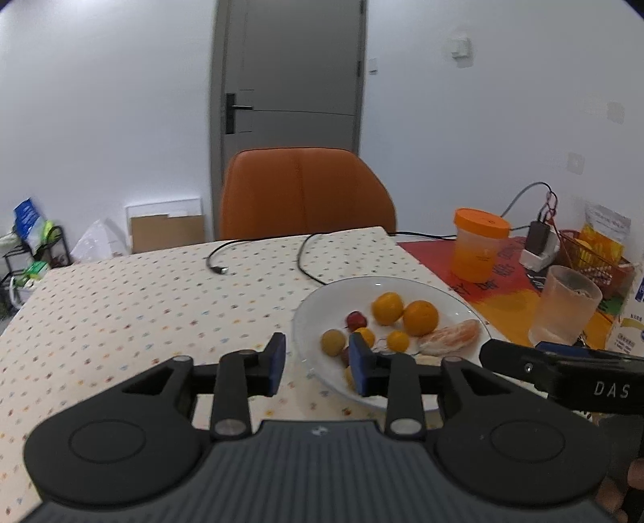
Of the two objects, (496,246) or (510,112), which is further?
(510,112)

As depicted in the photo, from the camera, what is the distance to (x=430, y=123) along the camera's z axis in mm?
1105

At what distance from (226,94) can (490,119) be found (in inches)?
50.46

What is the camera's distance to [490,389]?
0.07 metres

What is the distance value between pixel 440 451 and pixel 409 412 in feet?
0.06

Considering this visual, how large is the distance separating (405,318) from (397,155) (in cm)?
127.2

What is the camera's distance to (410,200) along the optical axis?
4.411ft

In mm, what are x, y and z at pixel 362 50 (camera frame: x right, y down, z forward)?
(256, -1319, 1448)

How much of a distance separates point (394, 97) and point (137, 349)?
1515 mm

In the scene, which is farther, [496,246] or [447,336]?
[496,246]

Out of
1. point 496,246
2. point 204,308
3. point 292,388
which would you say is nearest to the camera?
point 292,388

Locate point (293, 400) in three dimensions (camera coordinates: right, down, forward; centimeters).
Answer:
(-2.3, 11.5, 24.6)

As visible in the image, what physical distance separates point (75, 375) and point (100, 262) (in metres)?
0.30

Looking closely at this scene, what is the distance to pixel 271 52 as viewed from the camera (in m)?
1.32

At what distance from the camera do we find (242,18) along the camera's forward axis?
116.5 cm

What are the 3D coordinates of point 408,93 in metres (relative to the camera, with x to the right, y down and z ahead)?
(0.414, -0.825, 1.187)

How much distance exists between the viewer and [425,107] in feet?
3.64

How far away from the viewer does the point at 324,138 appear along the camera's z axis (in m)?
1.65

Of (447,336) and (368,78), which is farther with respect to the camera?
(368,78)

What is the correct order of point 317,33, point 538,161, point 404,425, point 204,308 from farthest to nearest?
point 317,33 → point 538,161 → point 204,308 → point 404,425

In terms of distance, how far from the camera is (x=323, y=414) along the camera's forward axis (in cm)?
23.4

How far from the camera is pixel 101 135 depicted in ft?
3.96

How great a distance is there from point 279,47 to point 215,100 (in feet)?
1.53
